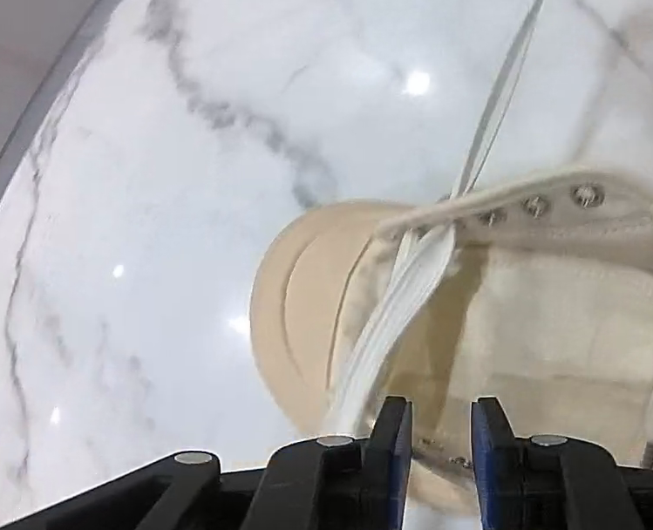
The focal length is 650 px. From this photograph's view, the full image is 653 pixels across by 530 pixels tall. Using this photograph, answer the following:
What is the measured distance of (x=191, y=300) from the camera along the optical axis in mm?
325

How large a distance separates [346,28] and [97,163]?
0.610 ft

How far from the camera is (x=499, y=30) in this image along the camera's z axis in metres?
0.302

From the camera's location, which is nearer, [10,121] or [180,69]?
[180,69]

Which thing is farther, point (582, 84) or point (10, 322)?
point (10, 322)

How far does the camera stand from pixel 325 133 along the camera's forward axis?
1.069 ft

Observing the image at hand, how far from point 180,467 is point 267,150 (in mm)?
256

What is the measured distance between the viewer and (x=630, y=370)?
0.585 ft

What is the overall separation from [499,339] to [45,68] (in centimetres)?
135.5

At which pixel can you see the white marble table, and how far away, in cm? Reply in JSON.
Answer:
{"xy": [258, 27], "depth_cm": 38.8}

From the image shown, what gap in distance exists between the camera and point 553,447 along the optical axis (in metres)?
0.105

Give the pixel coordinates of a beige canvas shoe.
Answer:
[300, 290]

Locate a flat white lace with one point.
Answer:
[502, 87]

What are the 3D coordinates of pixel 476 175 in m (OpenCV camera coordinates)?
(0.064, -0.039, 0.276)

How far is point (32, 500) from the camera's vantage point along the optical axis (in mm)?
329

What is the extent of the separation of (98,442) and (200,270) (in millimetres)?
106

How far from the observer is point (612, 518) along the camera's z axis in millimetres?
76

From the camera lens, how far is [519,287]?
7.84 inches

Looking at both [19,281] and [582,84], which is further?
[19,281]

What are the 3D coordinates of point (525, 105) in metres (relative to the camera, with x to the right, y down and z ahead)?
(0.088, -0.073, 0.278)
